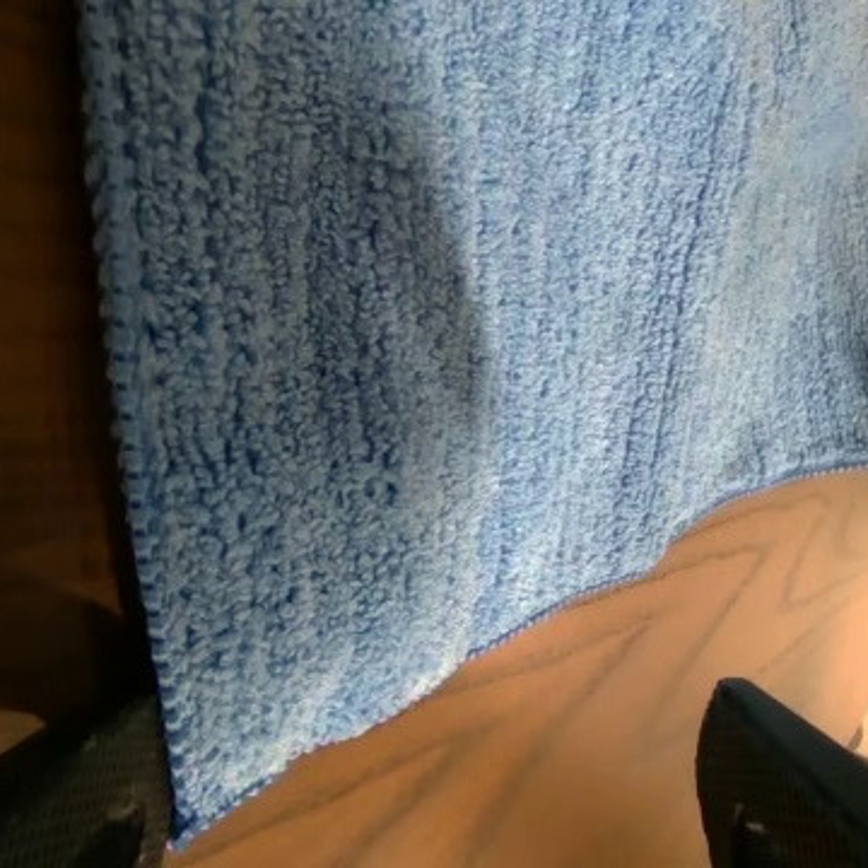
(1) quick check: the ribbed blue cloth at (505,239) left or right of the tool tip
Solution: Right.
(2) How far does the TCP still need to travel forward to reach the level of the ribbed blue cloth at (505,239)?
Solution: 4.5 cm.
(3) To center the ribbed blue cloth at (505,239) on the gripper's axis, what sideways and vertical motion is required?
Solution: 1.2 cm to the right / 4.7 cm up.
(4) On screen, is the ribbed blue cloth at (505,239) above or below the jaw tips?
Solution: Above.
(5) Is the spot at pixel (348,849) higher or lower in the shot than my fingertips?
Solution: Lower.
